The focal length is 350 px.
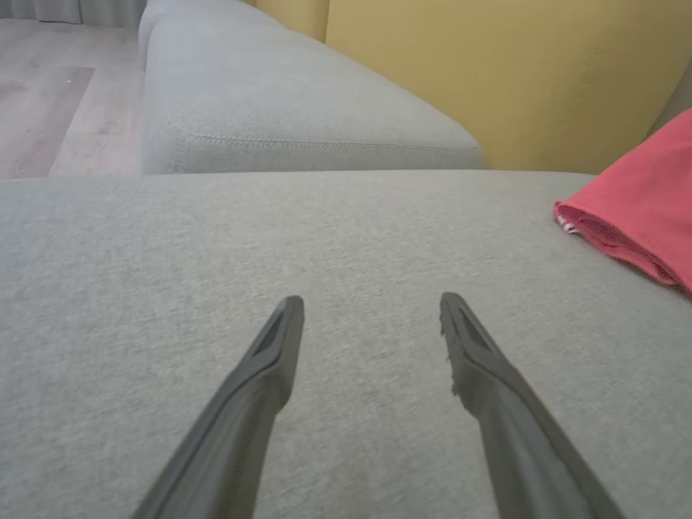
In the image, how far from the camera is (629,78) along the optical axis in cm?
57.2

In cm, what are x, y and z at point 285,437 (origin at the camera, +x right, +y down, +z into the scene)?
(-2.1, 6.1, 11.8)

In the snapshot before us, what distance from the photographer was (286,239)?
212 mm

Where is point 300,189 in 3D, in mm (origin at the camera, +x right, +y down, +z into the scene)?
(-35, -54, 281)

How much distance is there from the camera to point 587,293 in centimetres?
21.3

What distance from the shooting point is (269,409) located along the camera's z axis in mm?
75

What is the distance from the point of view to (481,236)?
0.250m

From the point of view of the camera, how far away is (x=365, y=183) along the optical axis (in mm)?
313

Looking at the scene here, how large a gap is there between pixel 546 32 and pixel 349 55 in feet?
2.570

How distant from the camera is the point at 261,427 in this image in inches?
2.73

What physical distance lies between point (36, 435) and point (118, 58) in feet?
8.336

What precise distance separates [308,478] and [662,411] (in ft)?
0.547

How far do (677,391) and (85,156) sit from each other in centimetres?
135.7

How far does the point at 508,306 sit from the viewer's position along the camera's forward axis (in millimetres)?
189

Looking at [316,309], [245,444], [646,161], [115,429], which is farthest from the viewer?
[646,161]

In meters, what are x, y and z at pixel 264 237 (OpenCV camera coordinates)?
(-0.048, -0.013, 0.212)

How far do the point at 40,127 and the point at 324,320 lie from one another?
1.492 m

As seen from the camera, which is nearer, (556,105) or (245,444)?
(245,444)

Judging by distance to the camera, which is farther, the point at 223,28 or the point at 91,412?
the point at 223,28

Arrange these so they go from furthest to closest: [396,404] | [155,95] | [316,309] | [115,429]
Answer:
1. [155,95]
2. [316,309]
3. [396,404]
4. [115,429]

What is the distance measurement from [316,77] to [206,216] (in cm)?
57.5

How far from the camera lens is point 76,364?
130 mm

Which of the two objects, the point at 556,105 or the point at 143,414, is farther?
the point at 556,105
